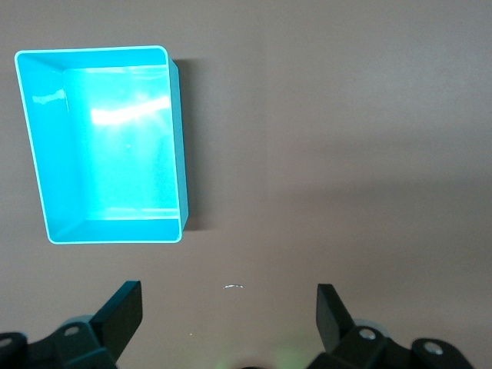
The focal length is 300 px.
- Which direction and how far sideways to align the fingertips with the bin located at (179, 147)? Reply in plain English.
- 11.5 cm left or so.
- After a 20 cm push forward along its pointing axis, is the end effector still shy of the bin located at (179, 147)?
- yes
- What's the vertical misalignment between the gripper heading and the bin located at (179, 147), seen in the wrist cam? Reply in plain English.
- 10.2 cm up in the wrist view.
